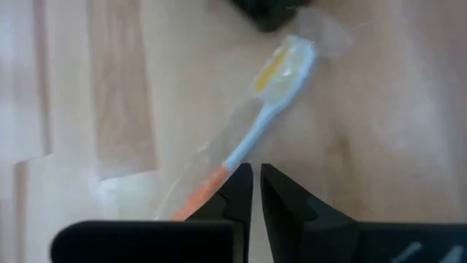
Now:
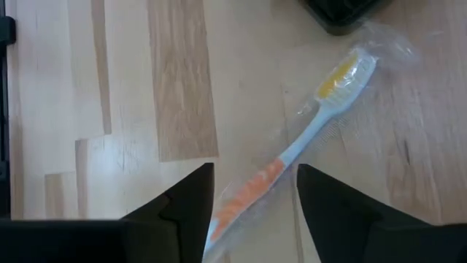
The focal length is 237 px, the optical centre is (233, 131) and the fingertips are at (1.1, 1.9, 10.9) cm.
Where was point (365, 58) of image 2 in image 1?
[300, 46]
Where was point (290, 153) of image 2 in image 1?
[235, 157]
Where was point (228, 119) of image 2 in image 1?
[168, 127]
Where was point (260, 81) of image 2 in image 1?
[198, 83]
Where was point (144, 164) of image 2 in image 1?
[83, 184]
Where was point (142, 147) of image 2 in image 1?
[82, 166]
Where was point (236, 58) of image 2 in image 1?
[174, 62]
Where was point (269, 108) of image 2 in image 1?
[208, 111]
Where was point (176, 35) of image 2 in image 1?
[116, 43]
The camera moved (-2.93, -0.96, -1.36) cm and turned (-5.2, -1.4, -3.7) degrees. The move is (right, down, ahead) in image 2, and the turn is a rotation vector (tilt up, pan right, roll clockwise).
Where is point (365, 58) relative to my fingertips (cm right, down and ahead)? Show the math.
In image 1: (300, 46)
Lens distortion: small
Corrected for the turn = (300, 46) rotated by (5.2, 1.4, 3.7) degrees = (315, 25)
Disparity in x = 315 - 365 = -50 px
Pixels from centre = 315 - 233 = 82 px
Depth = (focal length × move right - pixels from centre × move ahead) / disparity = (237 × (-2.93) - 82 × (-1.36)) / (-50) = (-694.41 - (-111.52)) / (-50) = -582.89 / (-50) = 11.7 cm
Right of the camera = (x - centre x) × depth / focal length = (365 - 233) × 11.7 / 237 = 6.5 cm
Down from the camera = (y - centre y) × depth / focal length = (58 - 131) × 11.7 / 237 = -3.6 cm
Offset = (right, down, depth) - fingertips = (6.5, -3.6, 11.7) - (1.1, 1.9, 10.9) = (5.4, -5.5, 0.8) cm
Would closing now pinch that exact spot? no
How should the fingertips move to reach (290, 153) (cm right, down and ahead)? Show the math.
In image 1: (235, 157)
Lens distortion: small
Corrected for the turn = (235, 157) rotated by (5.2, 1.4, 3.7) degrees = (240, 136)
Disparity in x = 240 - 290 = -50 px
Pixels from centre = 240 - 233 = 7 px
Depth = (focal length × move right - pixels from centre × move ahead) / disparity = (237 × (-2.93) - 7 × (-1.36)) / (-50) = (-694.41 - (-9.52)) / (-50) = -684.89 / (-50) = 13.7 cm
Right of the camera = (x - centre x) × depth / focal length = (290 - 233) × 13.7 / 237 = 3.3 cm
Down from the camera = (y - centre y) × depth / focal length = (153 - 131) × 13.7 / 237 = 1.3 cm
Offset = (right, down, depth) - fingertips = (3.3, 1.3, 13.7) - (1.1, 1.9, 10.9) = (2.2, -0.6, 2.8) cm
Would closing now pinch that exact spot? no
